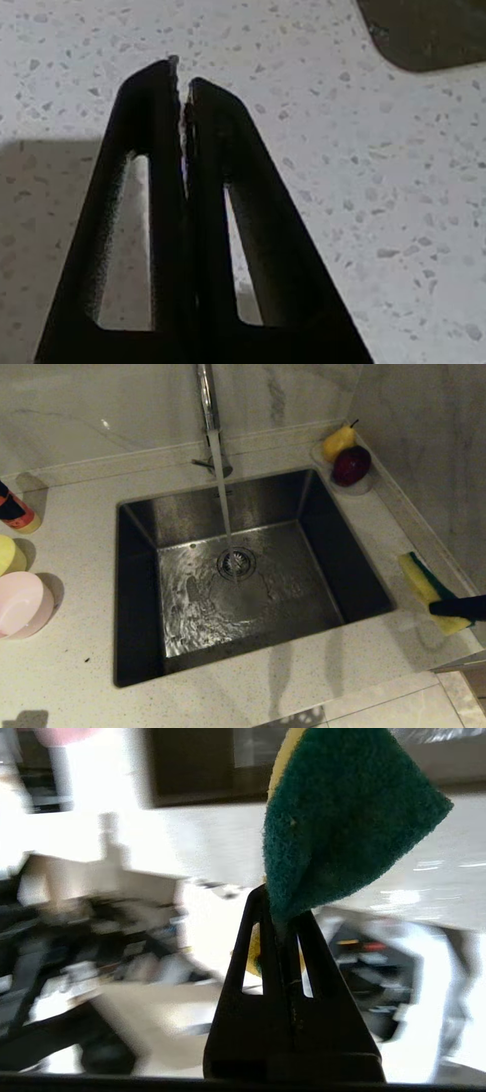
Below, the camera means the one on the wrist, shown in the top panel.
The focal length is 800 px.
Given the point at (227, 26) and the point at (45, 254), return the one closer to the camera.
The point at (45, 254).
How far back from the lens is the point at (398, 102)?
29.3 centimetres.
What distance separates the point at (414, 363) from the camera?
26.4 centimetres.
